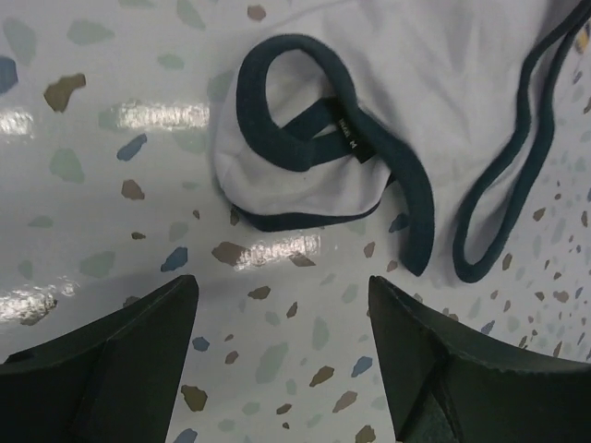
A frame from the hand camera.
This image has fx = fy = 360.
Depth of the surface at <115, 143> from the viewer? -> 6.4 in
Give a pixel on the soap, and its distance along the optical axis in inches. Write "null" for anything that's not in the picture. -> null
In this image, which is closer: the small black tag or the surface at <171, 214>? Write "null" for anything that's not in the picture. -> the surface at <171, 214>
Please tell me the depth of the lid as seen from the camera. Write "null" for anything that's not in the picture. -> null
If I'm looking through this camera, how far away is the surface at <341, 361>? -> 9.5 in
